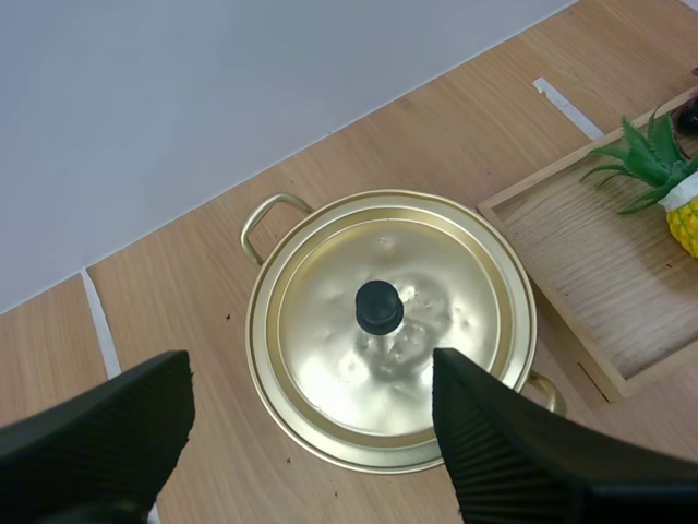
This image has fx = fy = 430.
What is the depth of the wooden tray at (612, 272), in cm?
29.0
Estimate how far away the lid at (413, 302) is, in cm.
25.0
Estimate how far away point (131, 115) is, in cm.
29.0
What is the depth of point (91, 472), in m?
0.074
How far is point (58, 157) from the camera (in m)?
0.289
